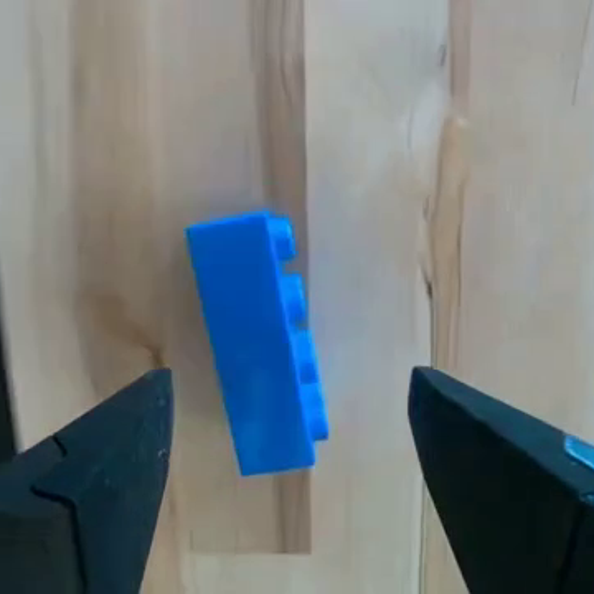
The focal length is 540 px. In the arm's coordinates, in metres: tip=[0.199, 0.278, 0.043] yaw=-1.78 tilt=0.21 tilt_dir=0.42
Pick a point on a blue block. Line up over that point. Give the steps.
Blue block: at (261, 342)
Going straight down, the gripper lands at: (302, 359)
Gap right in the picture ≈ -0.010 m
Gap up in the picture ≈ 0.004 m
Picture right, in the arm's axes = (cos(yaw), sin(yaw)) = (cos(-1.78), sin(-1.78)) = (-0.208, -0.978)
Picture up, in the arm's axes = (-sin(yaw), cos(yaw)) = (0.978, -0.208)
Move = gap right × picture right + gap up × picture up = -0.010 × (-0.208, -0.978) + 0.004 × (0.978, -0.208) = (0.006, 0.009) m
Target = tip + move = (0.199, 0.278) + (0.006, 0.009) = (0.205, 0.287) m
Distance to move = √(0.006² + 0.009²) = 0.011 m
Lined up to begin with (within 0.02 m)? 0.011 < 0.02, so yes
